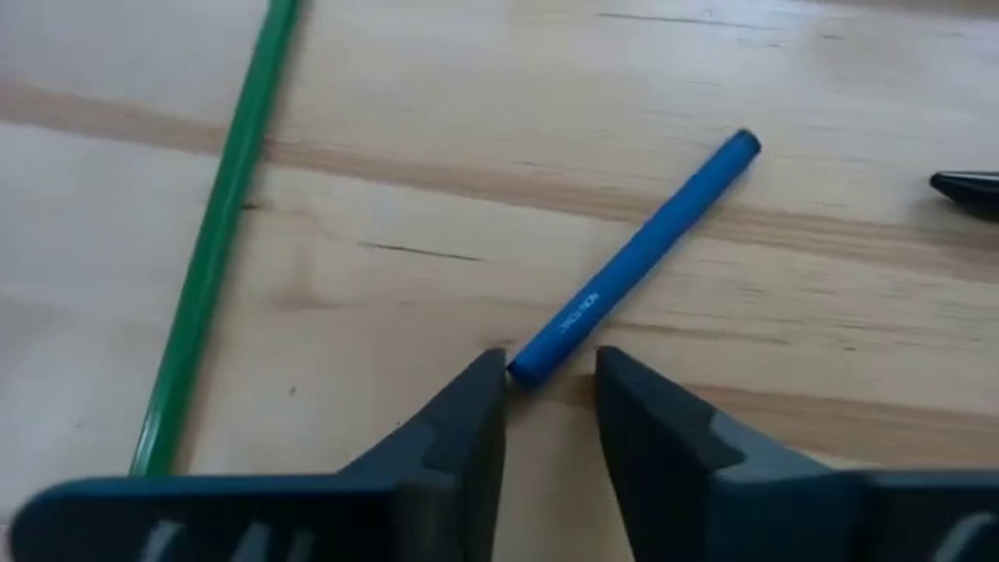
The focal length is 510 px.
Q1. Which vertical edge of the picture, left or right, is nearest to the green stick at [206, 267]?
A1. left

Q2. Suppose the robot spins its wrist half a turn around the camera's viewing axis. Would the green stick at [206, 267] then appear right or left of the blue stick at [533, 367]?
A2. right

